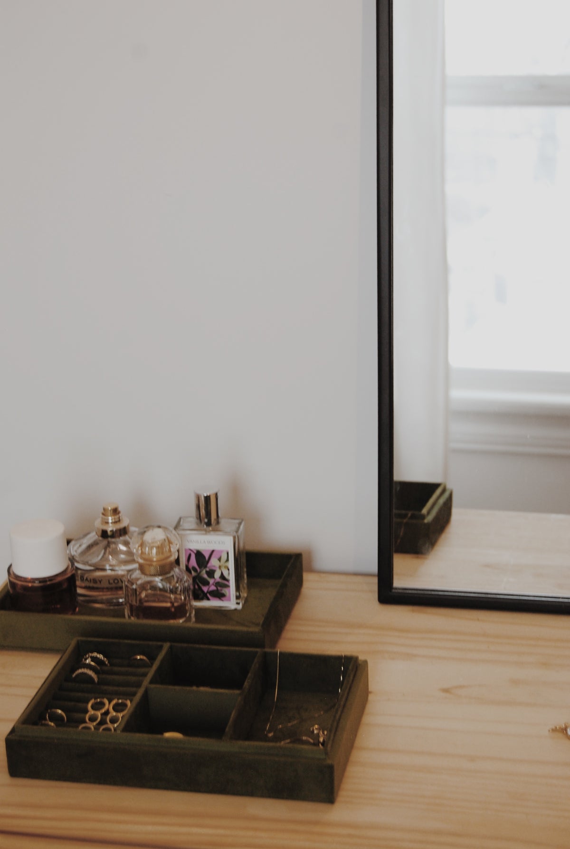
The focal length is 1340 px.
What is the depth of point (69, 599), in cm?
109.5
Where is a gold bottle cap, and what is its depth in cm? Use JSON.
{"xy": [156, 549], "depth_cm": 104.8}
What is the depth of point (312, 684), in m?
1.008
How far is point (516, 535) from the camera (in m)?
1.120
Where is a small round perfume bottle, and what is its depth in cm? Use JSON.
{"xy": [104, 560], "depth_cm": 111.7}
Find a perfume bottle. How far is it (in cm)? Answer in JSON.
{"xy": [213, 554], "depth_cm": 109.6}
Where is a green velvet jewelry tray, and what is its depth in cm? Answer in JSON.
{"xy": [210, 717], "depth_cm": 96.5}
